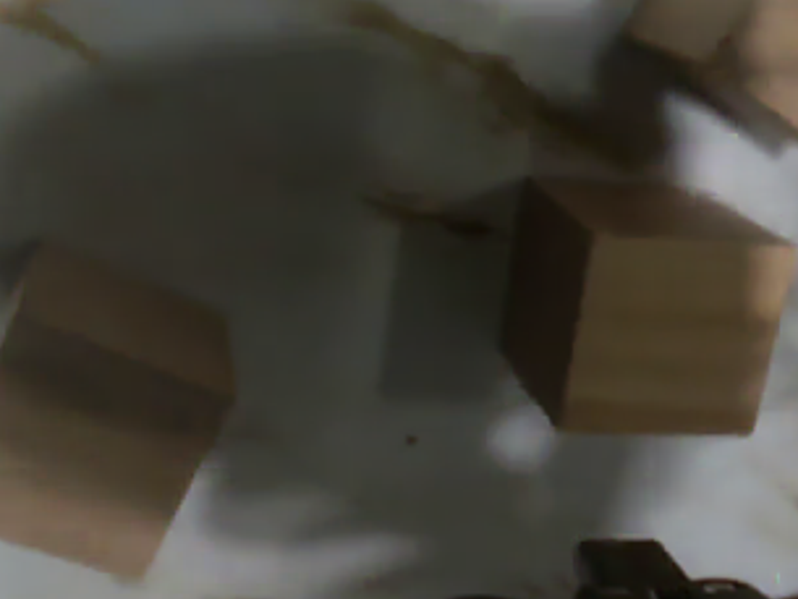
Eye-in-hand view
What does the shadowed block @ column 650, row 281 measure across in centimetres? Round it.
Looks like 8cm.
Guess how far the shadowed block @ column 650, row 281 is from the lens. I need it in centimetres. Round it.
Around 32cm.
